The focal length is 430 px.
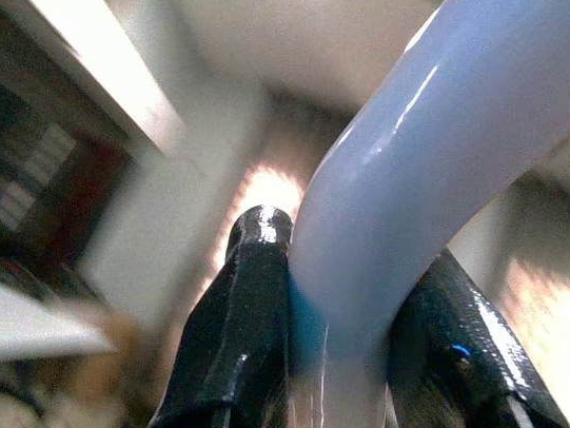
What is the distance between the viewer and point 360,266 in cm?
6.4

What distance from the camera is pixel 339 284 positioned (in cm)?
6.6

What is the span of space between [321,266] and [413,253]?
0.046 ft

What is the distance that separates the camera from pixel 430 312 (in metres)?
0.06

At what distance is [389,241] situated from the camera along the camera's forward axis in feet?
0.20

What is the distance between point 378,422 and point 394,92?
6.4 centimetres

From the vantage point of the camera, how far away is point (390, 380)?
0.238 ft

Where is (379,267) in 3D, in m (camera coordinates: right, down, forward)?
(0.014, 0.008, 0.063)

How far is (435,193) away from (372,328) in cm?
2.4

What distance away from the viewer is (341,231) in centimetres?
6.3

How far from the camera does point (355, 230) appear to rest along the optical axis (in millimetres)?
62

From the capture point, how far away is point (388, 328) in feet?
0.22

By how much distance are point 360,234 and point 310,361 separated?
2.8 centimetres

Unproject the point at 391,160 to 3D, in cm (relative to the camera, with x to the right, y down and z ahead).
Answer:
(1.5, -0.8, 6.0)

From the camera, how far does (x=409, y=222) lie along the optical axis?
6.2 cm

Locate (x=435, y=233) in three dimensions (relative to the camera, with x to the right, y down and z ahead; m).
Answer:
(0.023, 0.003, 0.064)
